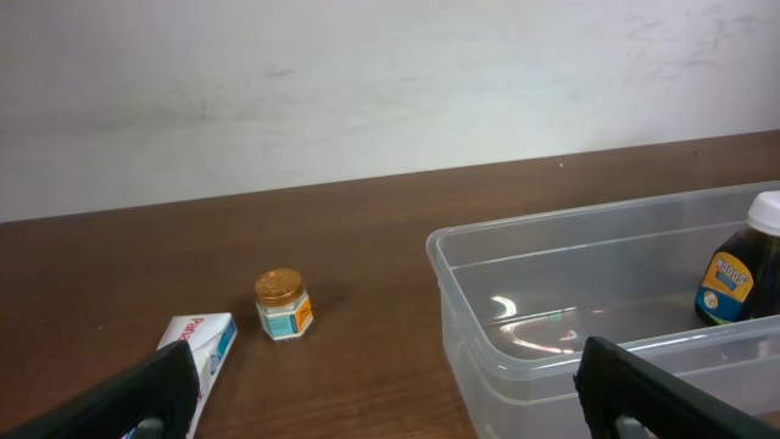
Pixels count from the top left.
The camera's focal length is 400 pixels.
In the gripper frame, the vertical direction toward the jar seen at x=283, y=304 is down.
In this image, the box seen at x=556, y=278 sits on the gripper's right.
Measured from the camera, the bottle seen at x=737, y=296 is 28.9 centimetres away.
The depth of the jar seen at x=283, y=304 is 31.8 centimetres.
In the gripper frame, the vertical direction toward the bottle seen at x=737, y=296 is down.
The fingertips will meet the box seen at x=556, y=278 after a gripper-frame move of 13.5 centimetres right, 11.3 centimetres down and 19.9 centimetres forward.
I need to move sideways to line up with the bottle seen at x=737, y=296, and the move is 25.6 centimetres right.
